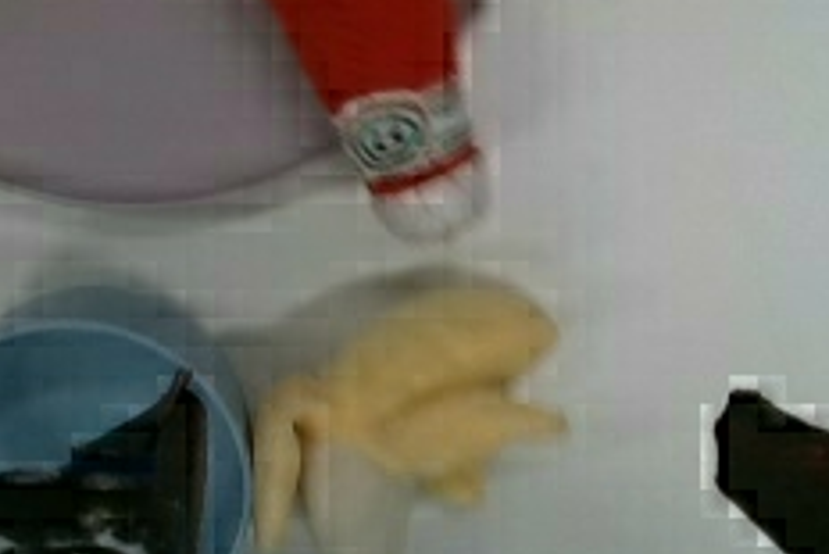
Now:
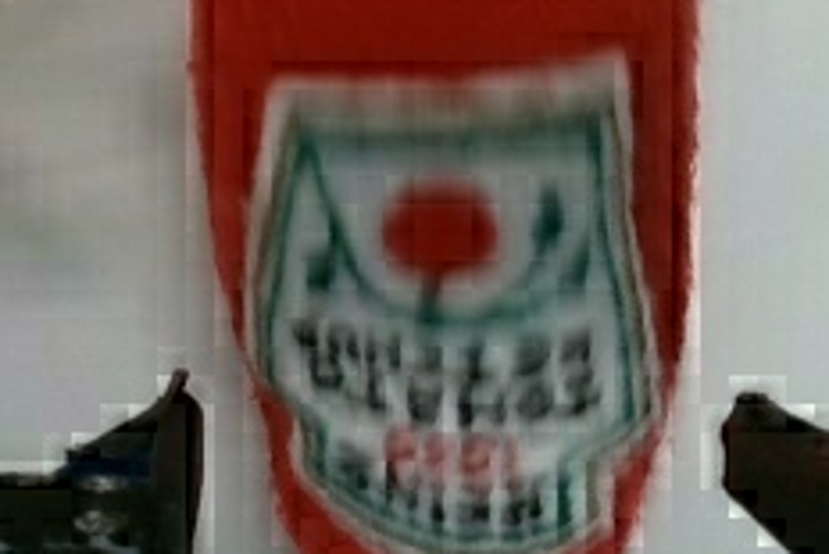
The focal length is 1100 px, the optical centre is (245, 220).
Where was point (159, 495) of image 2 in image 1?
on the gripper
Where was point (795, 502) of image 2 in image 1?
on the gripper
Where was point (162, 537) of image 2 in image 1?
on the gripper
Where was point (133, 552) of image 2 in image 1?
on the gripper
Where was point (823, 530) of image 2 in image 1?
on the gripper
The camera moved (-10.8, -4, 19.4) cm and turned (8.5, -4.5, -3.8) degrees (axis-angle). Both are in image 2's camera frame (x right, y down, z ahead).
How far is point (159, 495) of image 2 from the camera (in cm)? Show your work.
In image 1: it moves with the camera, so can't triangulate
Depth by eye ≈ 12.0 cm
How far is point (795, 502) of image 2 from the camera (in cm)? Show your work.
In image 1: it moves with the camera, so can't triangulate
Depth by eye ≈ 14.7 cm
